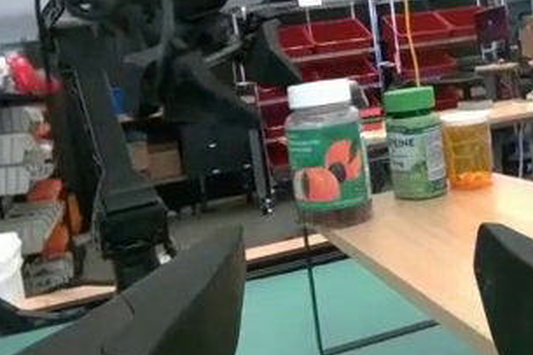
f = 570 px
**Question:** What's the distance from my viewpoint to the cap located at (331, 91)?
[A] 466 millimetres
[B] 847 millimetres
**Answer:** [A]

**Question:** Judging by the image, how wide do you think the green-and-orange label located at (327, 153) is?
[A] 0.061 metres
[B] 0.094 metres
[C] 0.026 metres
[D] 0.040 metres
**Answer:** [A]

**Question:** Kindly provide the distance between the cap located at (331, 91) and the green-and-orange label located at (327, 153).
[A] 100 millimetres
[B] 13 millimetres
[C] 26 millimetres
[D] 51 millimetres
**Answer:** [D]

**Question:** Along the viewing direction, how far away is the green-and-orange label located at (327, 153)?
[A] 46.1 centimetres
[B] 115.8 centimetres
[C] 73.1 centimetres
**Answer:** [A]

